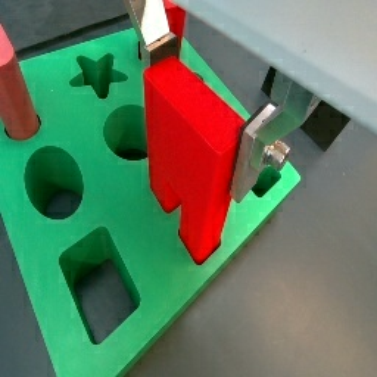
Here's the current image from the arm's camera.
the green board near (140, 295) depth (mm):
159
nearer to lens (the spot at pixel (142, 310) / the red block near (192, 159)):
red block near (192, 159)
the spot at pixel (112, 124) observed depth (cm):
22.5
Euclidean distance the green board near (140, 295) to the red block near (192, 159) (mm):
82
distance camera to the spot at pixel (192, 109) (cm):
12.0
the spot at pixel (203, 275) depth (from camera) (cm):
17.6
